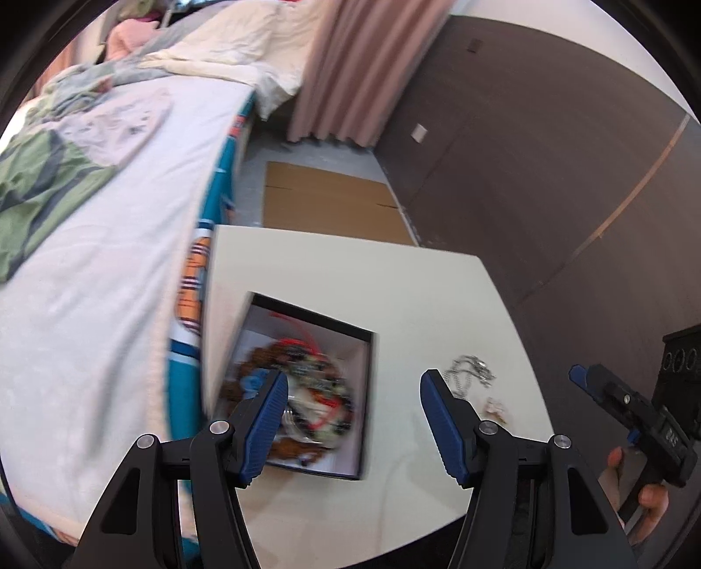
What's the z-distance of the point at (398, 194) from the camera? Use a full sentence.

The distance between the lens and the point at (398, 194) is 1384 mm.

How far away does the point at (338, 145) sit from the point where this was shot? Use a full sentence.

The point at (338, 145) lies at roughly 1564 mm from the camera.

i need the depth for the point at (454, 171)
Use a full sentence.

The estimated depth of the point at (454, 171) from the camera is 997 mm.

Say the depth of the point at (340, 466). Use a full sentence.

The point at (340, 466) has a depth from the camera of 177 mm.

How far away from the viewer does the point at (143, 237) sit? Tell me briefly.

The point at (143, 237) is at a depth of 232 mm.

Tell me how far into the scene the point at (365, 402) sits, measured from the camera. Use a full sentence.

Seen from the camera, the point at (365, 402) lies at a depth of 185 mm.

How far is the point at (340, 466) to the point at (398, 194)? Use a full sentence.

The direct distance between the point at (340, 466) and the point at (398, 194) works out to 1434 mm.

